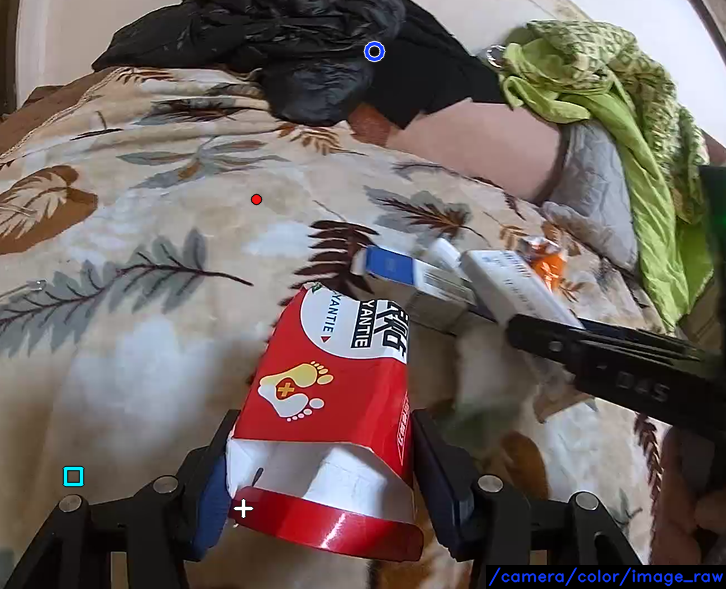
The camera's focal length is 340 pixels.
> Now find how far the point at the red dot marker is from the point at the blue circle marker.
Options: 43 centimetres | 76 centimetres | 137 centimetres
43 centimetres
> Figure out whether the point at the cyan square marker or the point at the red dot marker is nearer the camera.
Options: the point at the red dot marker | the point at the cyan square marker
the point at the cyan square marker
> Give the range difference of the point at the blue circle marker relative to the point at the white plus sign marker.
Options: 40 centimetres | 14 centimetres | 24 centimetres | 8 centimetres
40 centimetres
